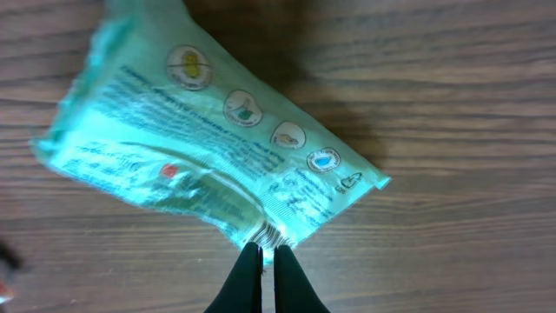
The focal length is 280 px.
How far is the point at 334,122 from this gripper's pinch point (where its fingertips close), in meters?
0.062

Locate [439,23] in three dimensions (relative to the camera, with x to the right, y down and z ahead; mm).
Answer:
(59, -47, 100)

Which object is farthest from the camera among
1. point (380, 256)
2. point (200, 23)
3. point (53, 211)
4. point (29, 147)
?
point (380, 256)

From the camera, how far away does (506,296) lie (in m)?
0.207

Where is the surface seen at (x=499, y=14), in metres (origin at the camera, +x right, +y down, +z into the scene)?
(0.079, -0.050, 0.099)

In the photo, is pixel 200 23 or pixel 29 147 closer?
pixel 200 23

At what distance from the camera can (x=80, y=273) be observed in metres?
0.184

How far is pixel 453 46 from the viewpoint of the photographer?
10.5cm

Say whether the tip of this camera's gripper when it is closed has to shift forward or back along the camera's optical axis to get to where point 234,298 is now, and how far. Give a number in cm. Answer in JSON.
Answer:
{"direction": "back", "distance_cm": 3.3}

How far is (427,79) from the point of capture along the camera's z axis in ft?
0.368

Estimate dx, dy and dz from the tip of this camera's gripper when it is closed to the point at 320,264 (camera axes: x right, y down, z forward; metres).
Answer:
(0.029, 0.036, 0.087)

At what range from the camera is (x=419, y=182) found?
143 mm

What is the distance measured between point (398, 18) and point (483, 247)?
15.6 cm

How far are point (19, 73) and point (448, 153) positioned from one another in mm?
185

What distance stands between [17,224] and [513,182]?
268 mm

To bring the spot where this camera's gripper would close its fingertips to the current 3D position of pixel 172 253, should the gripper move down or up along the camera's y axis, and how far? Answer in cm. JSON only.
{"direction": "down", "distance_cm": 2.5}

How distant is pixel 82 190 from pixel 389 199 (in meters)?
0.159

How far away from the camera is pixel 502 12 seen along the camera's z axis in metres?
0.098

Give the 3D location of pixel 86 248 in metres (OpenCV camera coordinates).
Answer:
(-0.114, 0.056, 0.169)

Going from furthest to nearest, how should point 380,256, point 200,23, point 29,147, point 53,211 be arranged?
point 380,256
point 53,211
point 29,147
point 200,23

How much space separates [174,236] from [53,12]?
0.119 m

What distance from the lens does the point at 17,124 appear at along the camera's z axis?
0.394 ft

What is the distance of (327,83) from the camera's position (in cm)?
11.3

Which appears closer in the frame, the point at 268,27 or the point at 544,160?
the point at 268,27

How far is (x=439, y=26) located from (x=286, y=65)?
0.057m

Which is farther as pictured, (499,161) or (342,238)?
(342,238)

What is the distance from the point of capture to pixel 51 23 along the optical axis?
0.320ft
